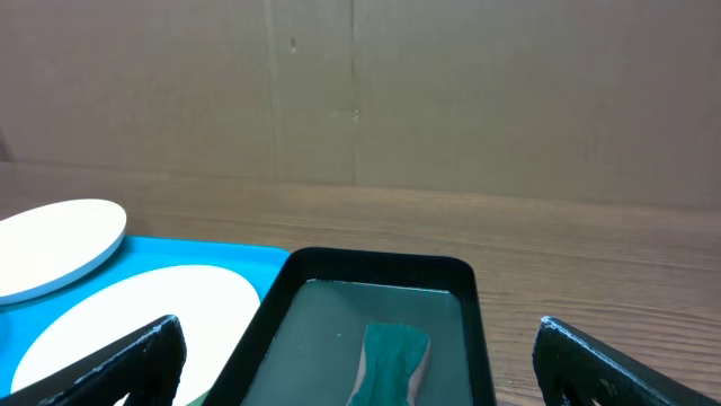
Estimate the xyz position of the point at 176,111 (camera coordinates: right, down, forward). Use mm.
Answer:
(-335, -168, 674)

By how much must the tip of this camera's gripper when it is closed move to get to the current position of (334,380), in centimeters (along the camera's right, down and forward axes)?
(-1.8, 10.8, 19.5)

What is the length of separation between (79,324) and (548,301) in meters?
0.451

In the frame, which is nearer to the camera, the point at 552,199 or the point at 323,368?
the point at 323,368

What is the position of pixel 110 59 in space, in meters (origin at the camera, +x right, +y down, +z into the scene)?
(-0.451, -0.261, 0.663)

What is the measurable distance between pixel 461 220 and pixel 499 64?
23.0 cm

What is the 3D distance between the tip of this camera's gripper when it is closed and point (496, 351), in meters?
0.268

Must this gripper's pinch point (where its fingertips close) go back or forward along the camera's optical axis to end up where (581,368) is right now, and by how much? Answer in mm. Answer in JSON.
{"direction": "back", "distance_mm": 20}

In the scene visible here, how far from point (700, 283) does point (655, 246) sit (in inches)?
2.88

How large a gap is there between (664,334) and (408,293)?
232 millimetres

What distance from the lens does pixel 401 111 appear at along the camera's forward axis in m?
0.579

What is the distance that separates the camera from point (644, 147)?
1.704 feet

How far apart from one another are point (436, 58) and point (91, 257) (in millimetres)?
517

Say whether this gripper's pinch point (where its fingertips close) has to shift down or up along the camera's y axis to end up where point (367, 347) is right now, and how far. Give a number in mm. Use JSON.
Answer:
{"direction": "down", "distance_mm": 81}

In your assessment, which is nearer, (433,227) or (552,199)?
(433,227)

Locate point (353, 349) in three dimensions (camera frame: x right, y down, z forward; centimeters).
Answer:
(-0.4, 12.9, 31.9)

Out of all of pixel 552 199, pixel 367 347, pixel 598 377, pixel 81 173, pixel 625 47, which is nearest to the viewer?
pixel 598 377

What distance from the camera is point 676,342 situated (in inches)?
12.56

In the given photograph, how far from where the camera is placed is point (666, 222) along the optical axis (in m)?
0.504

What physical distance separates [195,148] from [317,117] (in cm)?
25.8

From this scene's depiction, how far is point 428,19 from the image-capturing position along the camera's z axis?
52.0 centimetres

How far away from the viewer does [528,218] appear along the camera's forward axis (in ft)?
1.736

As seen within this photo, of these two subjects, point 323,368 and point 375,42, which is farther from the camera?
point 375,42

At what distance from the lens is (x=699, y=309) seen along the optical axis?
0.354 metres

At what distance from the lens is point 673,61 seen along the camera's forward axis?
0.474 meters

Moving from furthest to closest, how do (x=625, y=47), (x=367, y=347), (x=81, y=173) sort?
(x=81, y=173) > (x=625, y=47) > (x=367, y=347)

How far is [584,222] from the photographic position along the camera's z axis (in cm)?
51.1
